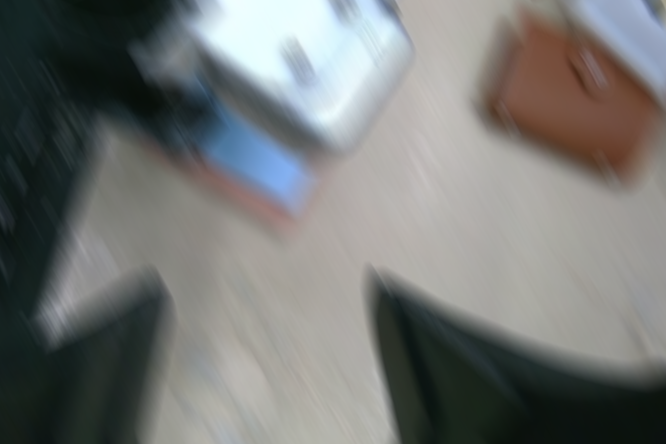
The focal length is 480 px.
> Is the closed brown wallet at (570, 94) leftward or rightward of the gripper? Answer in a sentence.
Measured against the claw, the closed brown wallet at (570, 94) lies right.
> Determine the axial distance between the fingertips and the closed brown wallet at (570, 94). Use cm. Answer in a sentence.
Depth-wise, along the approach, the closed brown wallet at (570, 94) lies in front of the fingers by 17.6 cm.
